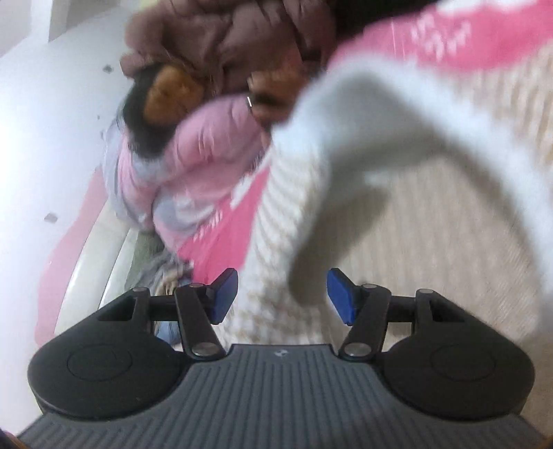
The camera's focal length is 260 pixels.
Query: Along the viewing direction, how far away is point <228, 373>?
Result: Estimated at 5.1 cm.
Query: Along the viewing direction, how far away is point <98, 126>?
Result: Estimated at 135.3 cm.
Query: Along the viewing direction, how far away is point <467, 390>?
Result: Estimated at 3.6 cm.
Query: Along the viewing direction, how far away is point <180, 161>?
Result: Estimated at 50.8 cm.
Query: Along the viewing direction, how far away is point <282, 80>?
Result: Estimated at 29.9 cm.
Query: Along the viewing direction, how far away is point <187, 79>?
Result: Estimated at 44.0 cm.
